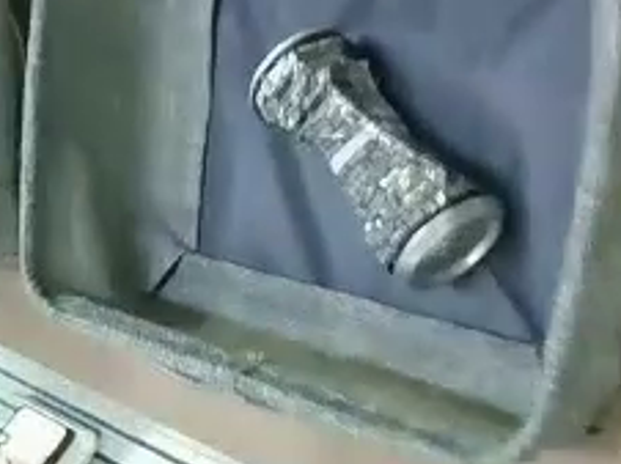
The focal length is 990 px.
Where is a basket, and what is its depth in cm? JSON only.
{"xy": [122, 91], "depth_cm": 49.9}
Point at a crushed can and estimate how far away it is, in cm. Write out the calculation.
Location: (380, 152)
Opposite edges: (270, 52), (474, 268)
Span in pixels = √((474 - 270)² + (268 - 52)²) = 297 px
True span ≈ 12.1 cm
Distance from the camera = focal length × true span / span in pixels = 990 × 12.1 / 297 = 40.3 cm
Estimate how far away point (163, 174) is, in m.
0.515
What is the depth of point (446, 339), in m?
0.406
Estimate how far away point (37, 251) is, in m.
0.486
